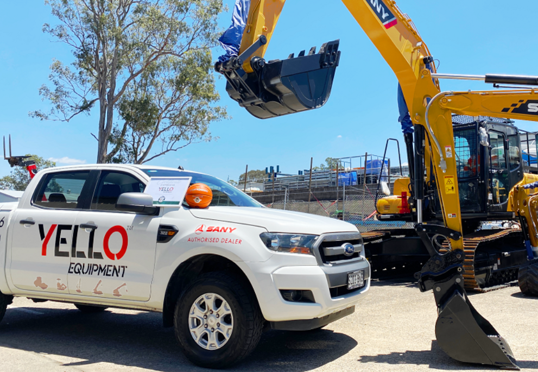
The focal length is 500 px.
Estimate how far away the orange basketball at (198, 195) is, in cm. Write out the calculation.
Opposite edges: (185, 195), (212, 195)
Physical size ≈ 27.7 cm
Size in pixels = 212 - 185 = 27 px
Distance = focal length × physical size / size in pixels = 500 × 27.7 / 27 = 513.0 cm
